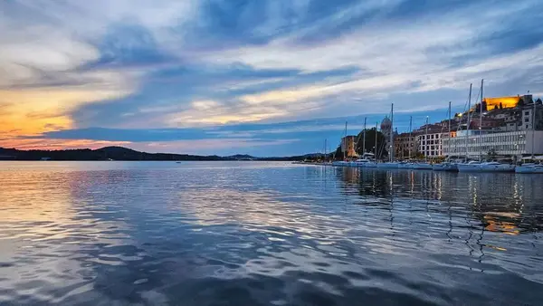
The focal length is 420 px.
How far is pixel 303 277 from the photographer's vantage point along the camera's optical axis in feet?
38.9

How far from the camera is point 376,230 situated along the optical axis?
1933cm

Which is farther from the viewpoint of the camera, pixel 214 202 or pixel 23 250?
pixel 214 202

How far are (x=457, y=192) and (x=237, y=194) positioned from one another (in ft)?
75.0

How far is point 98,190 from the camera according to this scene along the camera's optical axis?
4588 centimetres

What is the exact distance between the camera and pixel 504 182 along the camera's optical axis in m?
62.6

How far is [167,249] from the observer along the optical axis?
15.5 meters

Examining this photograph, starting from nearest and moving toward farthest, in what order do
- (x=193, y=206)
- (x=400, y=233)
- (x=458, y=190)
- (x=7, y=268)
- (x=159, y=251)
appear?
(x=7, y=268) → (x=159, y=251) → (x=400, y=233) → (x=193, y=206) → (x=458, y=190)

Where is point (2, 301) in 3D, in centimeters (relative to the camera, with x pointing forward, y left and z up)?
(994, 644, -354)

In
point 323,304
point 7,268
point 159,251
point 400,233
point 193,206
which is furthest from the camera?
point 193,206

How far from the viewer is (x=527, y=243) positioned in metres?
16.3

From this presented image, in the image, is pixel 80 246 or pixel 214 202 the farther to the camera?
pixel 214 202

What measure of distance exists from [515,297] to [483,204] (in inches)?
925

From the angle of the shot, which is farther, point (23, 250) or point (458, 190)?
point (458, 190)

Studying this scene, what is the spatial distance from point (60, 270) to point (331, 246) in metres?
9.30

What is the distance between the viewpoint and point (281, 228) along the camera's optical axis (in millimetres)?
20047

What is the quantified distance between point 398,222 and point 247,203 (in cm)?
1319

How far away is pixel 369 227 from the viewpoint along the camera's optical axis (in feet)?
65.9

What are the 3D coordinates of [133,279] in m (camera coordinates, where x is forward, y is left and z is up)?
(11.66, 3.87, -3.54)

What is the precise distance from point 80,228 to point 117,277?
32.2 feet

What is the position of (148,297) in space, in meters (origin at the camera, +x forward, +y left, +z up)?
(10.23, 3.02, -3.55)

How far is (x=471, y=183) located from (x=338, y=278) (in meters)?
55.1

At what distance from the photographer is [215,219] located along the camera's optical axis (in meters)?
23.1
